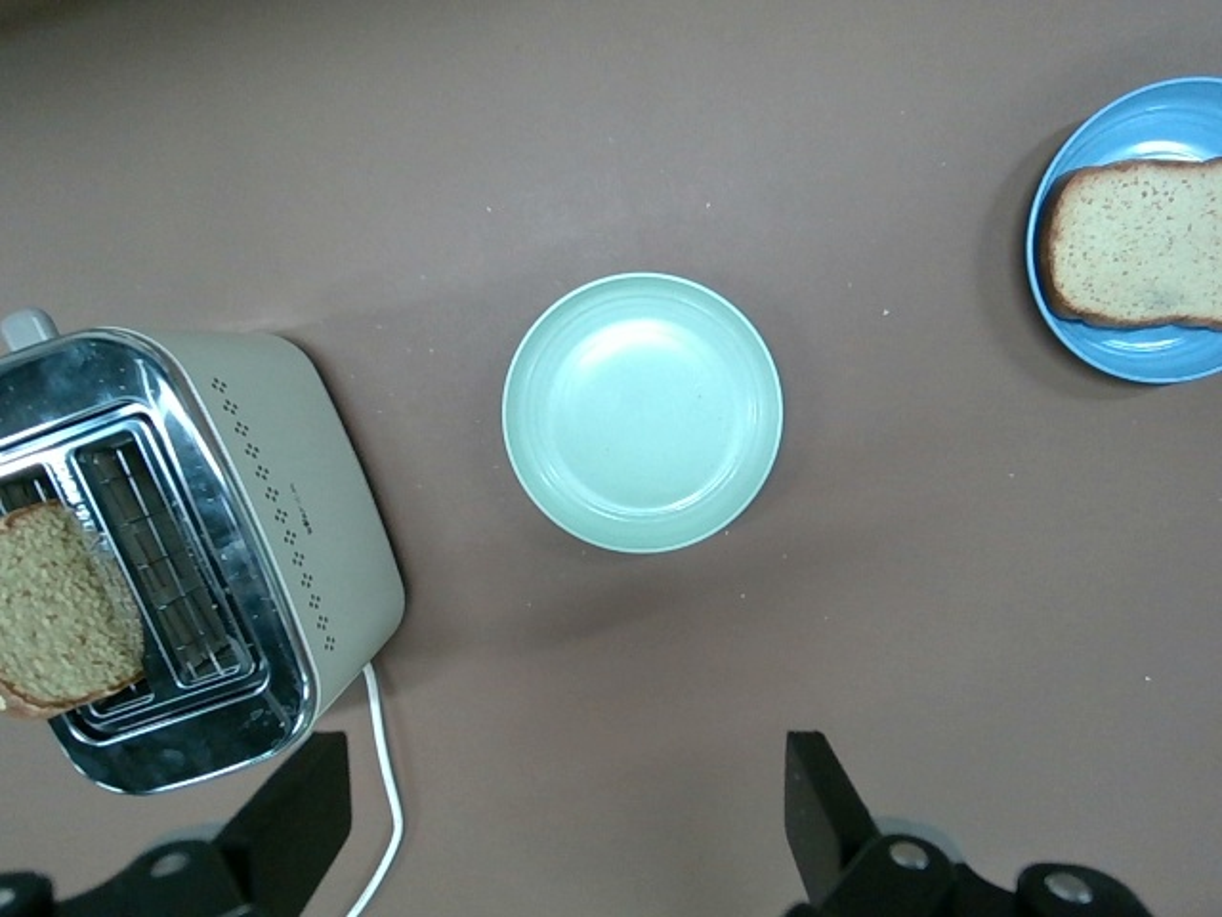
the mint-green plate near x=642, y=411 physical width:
19.8 cm
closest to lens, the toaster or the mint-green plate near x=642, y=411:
the toaster
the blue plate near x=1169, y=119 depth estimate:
50.2 cm
